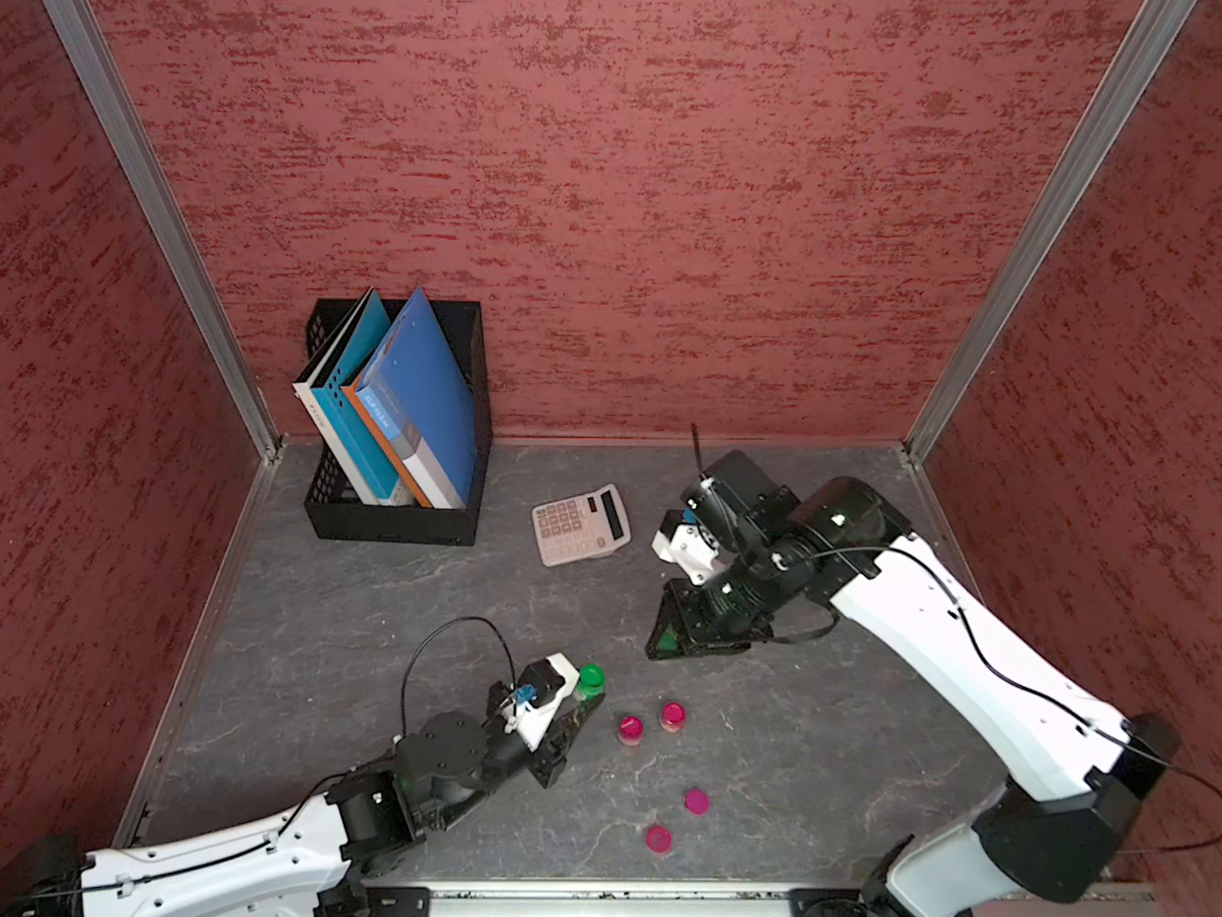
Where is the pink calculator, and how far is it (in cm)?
(580, 527), 109.1 cm
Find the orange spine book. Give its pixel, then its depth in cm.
(352, 392), 87.9 cm
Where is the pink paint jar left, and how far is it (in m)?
(631, 730), 0.880 m
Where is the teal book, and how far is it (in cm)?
(368, 324), 96.3 cm
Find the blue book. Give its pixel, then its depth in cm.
(420, 395), 106.3 cm
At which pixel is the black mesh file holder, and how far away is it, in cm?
(334, 499), 113.7 cm
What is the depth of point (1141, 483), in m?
0.794
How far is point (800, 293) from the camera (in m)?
1.027
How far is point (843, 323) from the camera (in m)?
1.068
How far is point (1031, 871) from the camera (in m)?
0.460
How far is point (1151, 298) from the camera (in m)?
0.781
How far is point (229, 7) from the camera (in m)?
0.754
